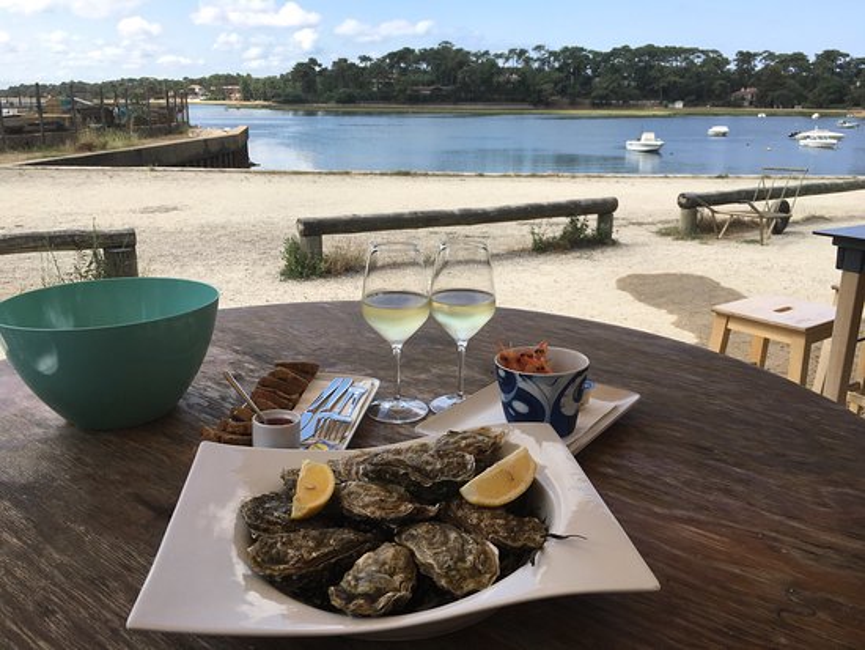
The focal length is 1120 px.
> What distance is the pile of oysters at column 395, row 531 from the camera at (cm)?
85.4 cm
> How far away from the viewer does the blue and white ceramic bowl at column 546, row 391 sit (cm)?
109.2 cm
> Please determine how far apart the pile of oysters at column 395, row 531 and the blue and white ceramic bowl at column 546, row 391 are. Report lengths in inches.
11.5 in
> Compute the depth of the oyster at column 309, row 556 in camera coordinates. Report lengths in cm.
81.6 cm
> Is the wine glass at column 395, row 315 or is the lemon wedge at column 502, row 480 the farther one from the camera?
The wine glass
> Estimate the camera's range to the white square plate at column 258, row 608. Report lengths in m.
0.788 m
